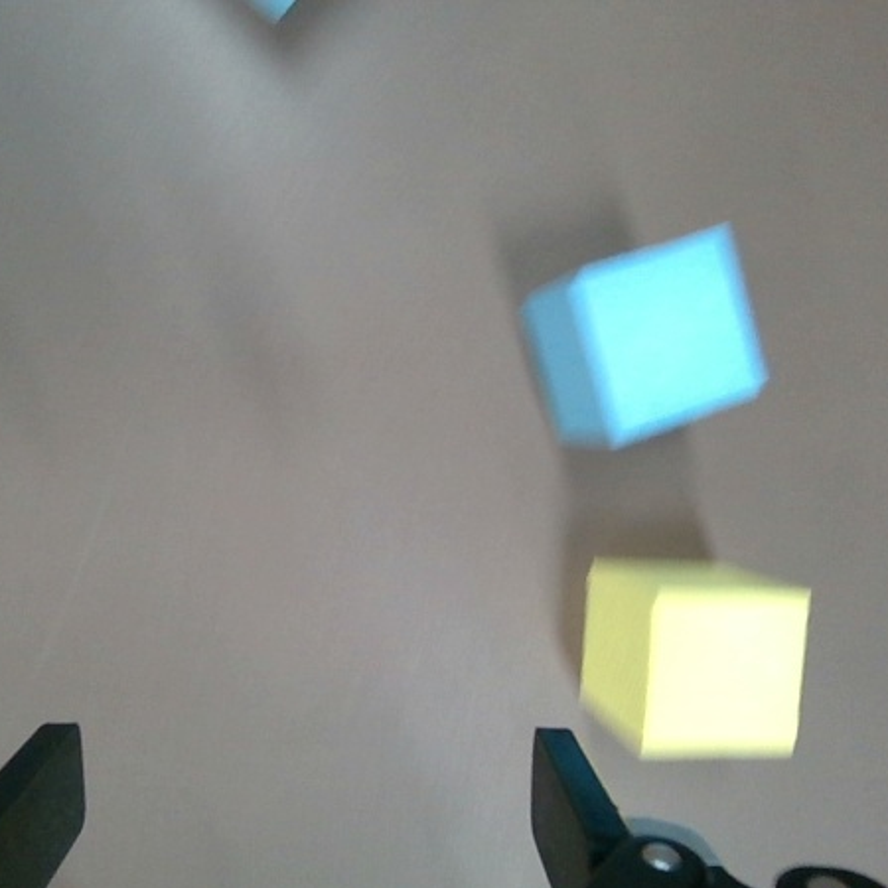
(1) In a selfie-style mirrored version of this photo, is the yellow block located at (693, 650) on the left side?
Solution: yes
(2) If I rotate the picture 90 degrees clockwise, is the gripper below or above the blue block located at (646, 336)?
Solution: above
(3) The yellow block located at (693, 650) lands on which side, left or right, if the image is flipped side-to-side?
Solution: left
